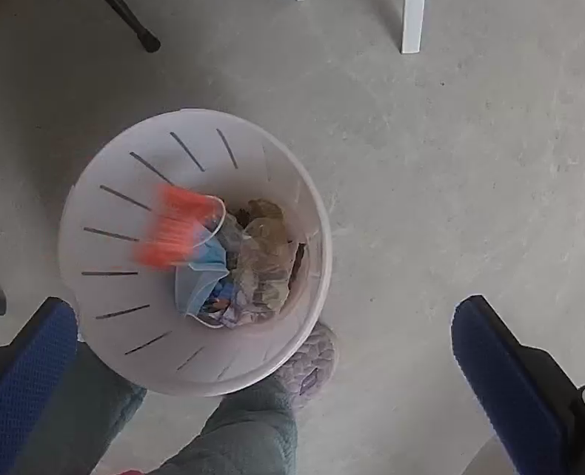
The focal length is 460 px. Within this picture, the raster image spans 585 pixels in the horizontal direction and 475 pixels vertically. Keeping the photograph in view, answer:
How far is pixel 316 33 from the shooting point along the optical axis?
925 mm

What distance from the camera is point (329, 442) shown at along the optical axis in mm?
867

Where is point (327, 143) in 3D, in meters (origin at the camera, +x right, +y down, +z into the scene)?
(0.072, -0.187, 0.906)

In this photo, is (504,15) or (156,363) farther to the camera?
(504,15)

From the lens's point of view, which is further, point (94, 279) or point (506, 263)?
point (506, 263)

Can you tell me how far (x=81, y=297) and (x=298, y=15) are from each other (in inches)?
31.48

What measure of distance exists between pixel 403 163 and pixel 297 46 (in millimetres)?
343

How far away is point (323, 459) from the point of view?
866 mm

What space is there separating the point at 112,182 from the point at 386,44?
27.78 inches

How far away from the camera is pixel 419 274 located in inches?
34.01

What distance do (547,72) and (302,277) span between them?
722 mm

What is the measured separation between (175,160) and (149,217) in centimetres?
8.8

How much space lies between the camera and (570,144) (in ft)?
2.721

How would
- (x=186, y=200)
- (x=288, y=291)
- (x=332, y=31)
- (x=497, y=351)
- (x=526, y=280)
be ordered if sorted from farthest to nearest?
(x=332, y=31), (x=526, y=280), (x=288, y=291), (x=186, y=200), (x=497, y=351)

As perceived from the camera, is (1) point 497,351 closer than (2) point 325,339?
Yes

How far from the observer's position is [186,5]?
0.975m

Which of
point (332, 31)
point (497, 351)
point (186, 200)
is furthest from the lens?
point (332, 31)

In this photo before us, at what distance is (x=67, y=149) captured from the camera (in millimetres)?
992

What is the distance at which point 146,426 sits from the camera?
3.033 ft

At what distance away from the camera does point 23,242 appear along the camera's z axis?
99.4 centimetres

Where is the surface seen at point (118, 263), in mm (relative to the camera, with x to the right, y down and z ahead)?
(-189, 31, 478)

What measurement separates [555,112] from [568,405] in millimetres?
966

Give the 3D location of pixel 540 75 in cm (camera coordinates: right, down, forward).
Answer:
(54.9, -33.1, 84.6)
